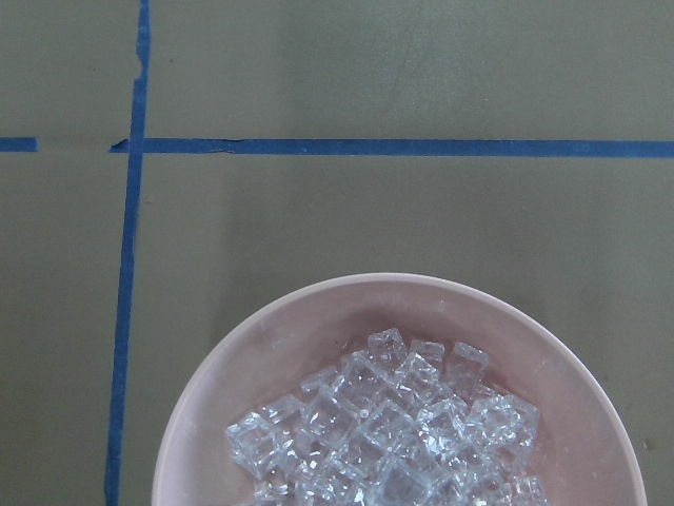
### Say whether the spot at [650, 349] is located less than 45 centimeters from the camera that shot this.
yes

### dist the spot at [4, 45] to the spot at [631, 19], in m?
0.421 meters

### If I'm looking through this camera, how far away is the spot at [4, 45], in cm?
34.3 centimeters

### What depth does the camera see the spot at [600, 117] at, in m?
0.298 meters

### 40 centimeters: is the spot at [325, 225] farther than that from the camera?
no

